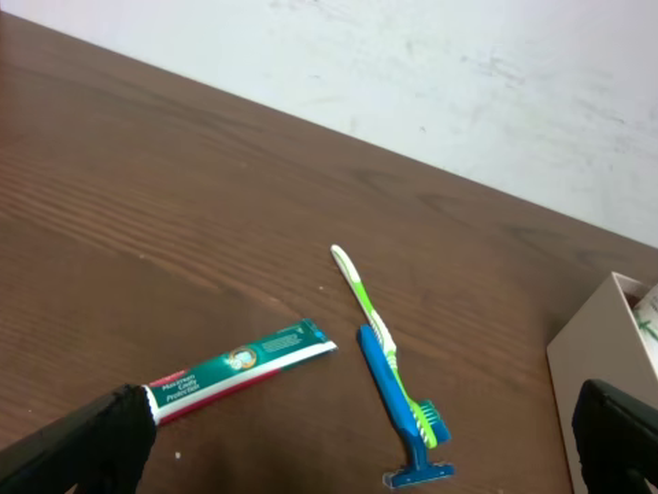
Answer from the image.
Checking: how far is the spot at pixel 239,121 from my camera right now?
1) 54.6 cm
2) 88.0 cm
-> 1) 54.6 cm
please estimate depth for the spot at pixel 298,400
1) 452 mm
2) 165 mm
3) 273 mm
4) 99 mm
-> 3) 273 mm
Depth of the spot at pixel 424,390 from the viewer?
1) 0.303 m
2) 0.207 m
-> 1) 0.303 m
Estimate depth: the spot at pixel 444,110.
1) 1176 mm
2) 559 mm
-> 2) 559 mm
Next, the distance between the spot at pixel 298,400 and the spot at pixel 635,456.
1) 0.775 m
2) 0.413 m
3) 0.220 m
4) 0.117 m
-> 3) 0.220 m
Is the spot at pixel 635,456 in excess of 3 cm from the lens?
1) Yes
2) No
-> 1) Yes
